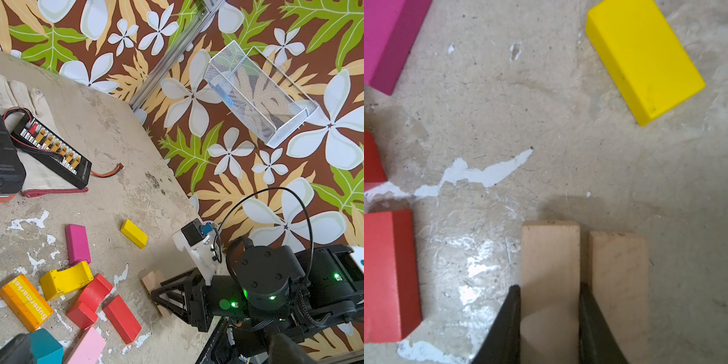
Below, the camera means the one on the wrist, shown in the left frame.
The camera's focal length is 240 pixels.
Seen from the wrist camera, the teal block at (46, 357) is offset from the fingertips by 10 centimeters to the left.
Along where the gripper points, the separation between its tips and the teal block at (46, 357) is 10 centimeters.
